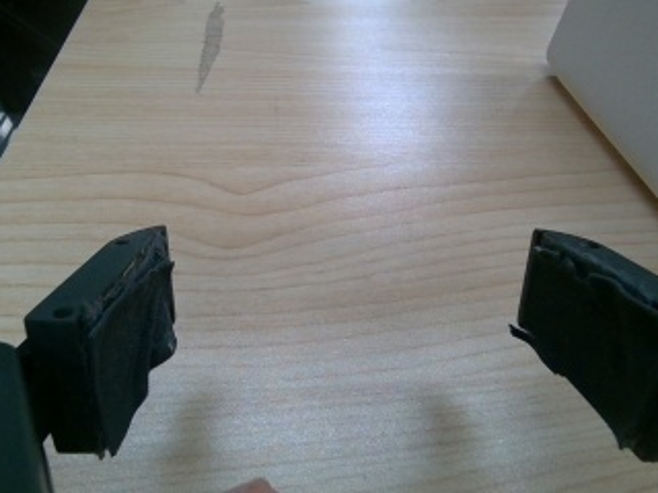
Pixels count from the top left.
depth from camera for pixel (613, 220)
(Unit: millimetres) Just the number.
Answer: 168
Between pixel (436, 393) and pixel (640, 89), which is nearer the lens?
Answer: pixel (436, 393)
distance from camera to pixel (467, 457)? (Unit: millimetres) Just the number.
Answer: 111
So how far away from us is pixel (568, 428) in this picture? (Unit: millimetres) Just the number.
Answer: 118
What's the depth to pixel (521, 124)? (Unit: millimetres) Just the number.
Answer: 202
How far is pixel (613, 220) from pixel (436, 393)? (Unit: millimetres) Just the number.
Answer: 101
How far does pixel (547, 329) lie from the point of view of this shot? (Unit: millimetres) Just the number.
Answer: 92
